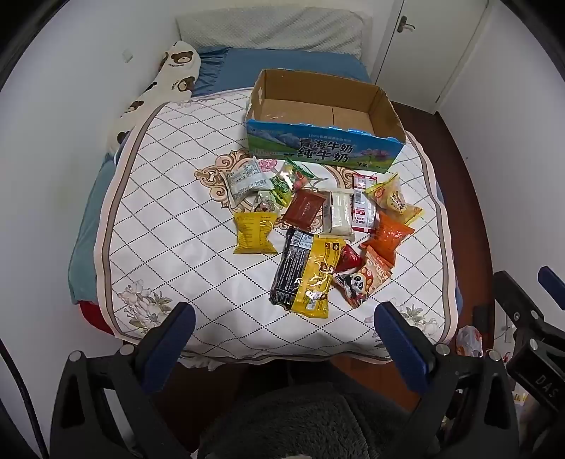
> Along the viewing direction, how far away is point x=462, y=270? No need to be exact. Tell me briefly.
Point x=462, y=270 sits 112 cm from the camera.
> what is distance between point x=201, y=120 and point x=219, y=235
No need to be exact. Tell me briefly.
The straight-line distance between point x=201, y=120 and point x=219, y=235 is 30 cm.
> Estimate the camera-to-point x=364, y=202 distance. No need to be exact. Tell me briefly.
The depth of point x=364, y=202 is 44 cm.
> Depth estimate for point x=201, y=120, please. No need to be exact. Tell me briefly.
From the viewpoint of this photo, point x=201, y=120 is 44 cm away.
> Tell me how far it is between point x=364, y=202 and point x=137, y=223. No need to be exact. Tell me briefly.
Measured point to point, point x=364, y=202 and point x=137, y=223 are 48 cm apart.
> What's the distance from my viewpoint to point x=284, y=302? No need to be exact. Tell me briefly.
The range from the camera to point x=284, y=302 is 37 cm.
